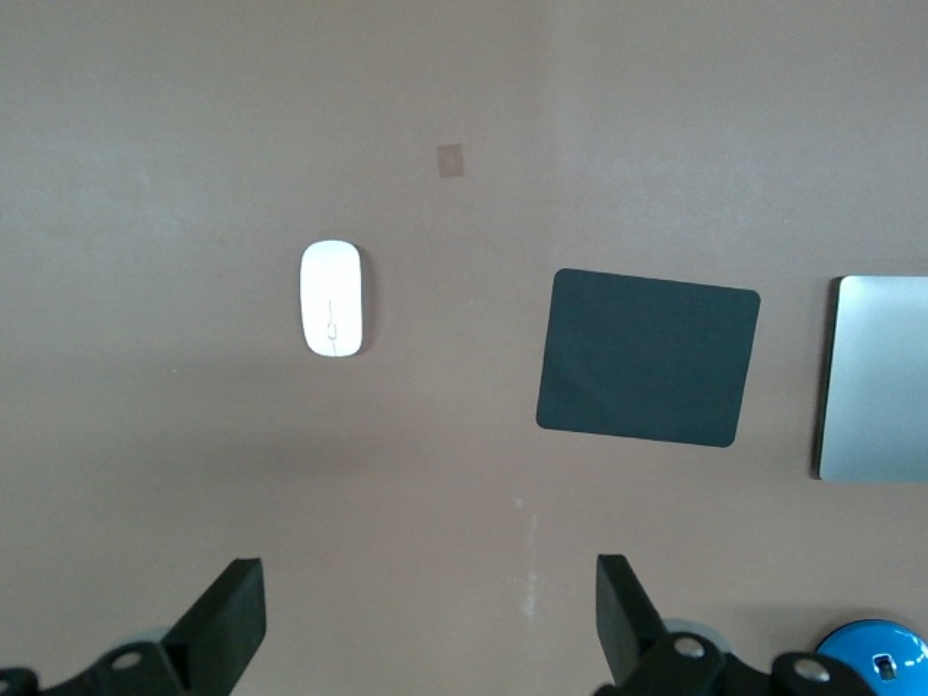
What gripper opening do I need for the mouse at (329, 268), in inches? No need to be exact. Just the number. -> 2
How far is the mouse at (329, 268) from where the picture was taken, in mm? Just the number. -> 539
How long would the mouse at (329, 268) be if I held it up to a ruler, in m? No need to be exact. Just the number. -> 0.11
